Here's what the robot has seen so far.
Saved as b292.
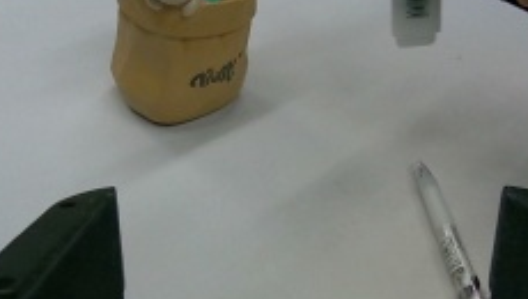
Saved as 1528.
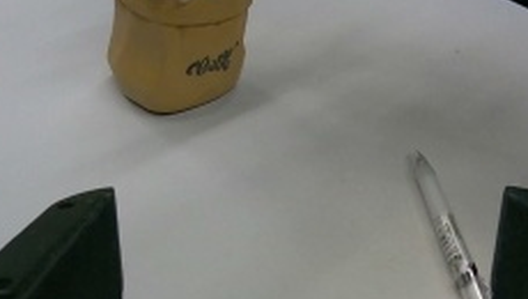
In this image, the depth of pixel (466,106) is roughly 14.5in.
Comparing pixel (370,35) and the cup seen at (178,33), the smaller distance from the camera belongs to the cup seen at (178,33).
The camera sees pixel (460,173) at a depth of 12.3in.
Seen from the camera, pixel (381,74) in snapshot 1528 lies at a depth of 15.1in.
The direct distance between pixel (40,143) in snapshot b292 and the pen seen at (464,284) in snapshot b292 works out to 9.4in.
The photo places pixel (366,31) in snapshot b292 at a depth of 17.4in.
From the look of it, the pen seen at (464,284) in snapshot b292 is 9.6in from the camera.
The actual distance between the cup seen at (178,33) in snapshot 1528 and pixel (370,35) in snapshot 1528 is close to 8.2in.
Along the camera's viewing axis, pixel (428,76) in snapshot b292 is 15.8in out.
